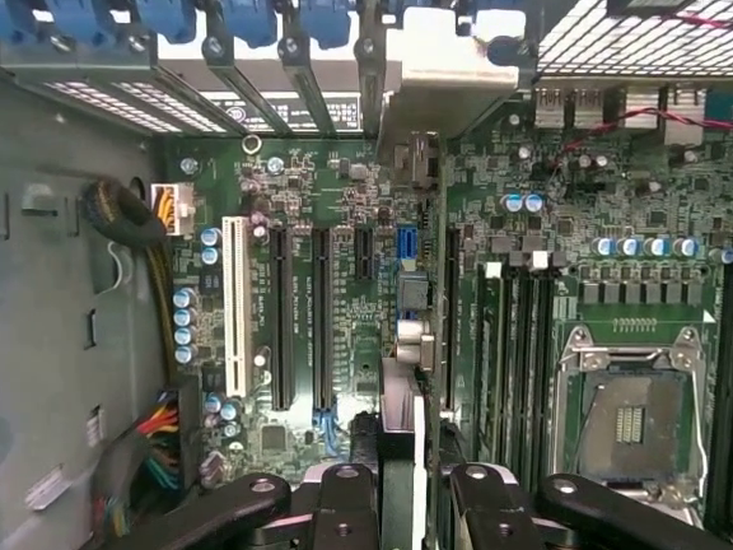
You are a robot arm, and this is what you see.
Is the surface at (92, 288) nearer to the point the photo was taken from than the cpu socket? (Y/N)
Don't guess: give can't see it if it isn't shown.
Y
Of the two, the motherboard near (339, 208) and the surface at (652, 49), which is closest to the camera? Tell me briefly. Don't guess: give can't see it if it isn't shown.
The surface at (652, 49) is closer to the camera.
